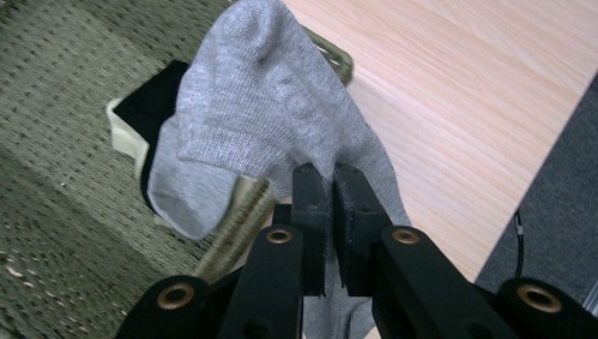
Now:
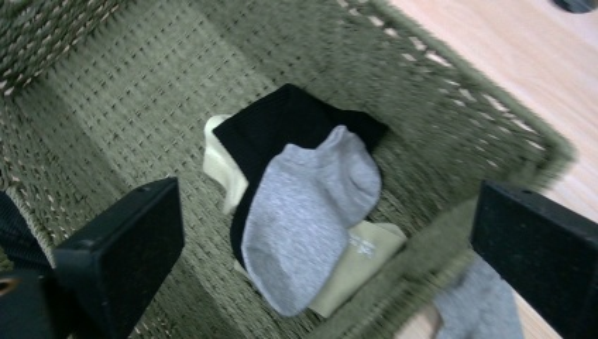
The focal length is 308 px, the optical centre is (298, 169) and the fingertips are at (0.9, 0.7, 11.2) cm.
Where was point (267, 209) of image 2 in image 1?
[168, 163]
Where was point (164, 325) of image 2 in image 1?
[102, 288]
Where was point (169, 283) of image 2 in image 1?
[101, 252]
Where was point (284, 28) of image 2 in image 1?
[165, 15]
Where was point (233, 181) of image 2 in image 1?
[139, 149]
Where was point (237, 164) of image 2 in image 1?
[139, 133]
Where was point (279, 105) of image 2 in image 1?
[169, 79]
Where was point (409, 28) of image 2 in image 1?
out of view
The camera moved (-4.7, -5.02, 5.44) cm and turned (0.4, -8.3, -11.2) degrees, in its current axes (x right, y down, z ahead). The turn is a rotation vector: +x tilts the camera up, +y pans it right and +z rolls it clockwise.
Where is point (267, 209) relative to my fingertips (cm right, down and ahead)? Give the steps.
Same point in image 1: (168, 163)
Lens distortion: small
Without the rotation = (168, 163) rotated by (-0.4, 8.3, 11.2) degrees = (221, 146)
Parallax in y = 146 − 209 = -63 px
Pixels from centre = 146 − 169 = -23 px
Depth = (focal length × move down − pixels from centre × move ahead) / parallax = (308 × (-5.02) − (-23) × 5.44) / (-63) = (-1546.16 − (-125.12)) / (-63) = -1421.04 / (-63) = 22.6 cm
Right of the camera = (x − centre x) × depth / focal length = (267 − 298) × 22.6 / 308 = -2.3 cm
Down from the camera = (y − centre y) × depth / focal length = (209 − 169) × 22.6 / 308 = 2.9 cm
Offset = (right, down, depth) − fingertips = (-2.3, 2.9, 22.6) − (0.9, 0.7, 11.2) = (-3.2, 2.2, 11.4) cm
Would the fingertips close on that exact spot? no
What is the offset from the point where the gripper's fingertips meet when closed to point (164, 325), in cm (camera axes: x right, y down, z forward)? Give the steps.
Same point in image 1: (102, 288)
Lens distortion: small
Without the rotation = (102, 288) rotated by (-0.4, 8.3, 11.2) degrees = (142, 248)
Parallax in y = 248 − 325 = -77 px
Pixels from centre = 248 − 169 = 79 px
Depth = (focal length × move down − pixels from centre × move ahead) / parallax = (308 × (-5.02) − 79 × 5.44) / (-77) = (-1546.16 − 429.76) / (-77) = -1975.92 / (-77) = 25.7 cm
Right of the camera ≈ -11.3 cm
Down from the camera ≈ 13.2 cm
Offset = (right, down, depth) − fingertips = (-11.3, 13.2, 25.7) − (0.9, 0.7, 11.2) = (-12.2, 12.5, 14.5) cm
Would the fingertips close on that exact spot? no
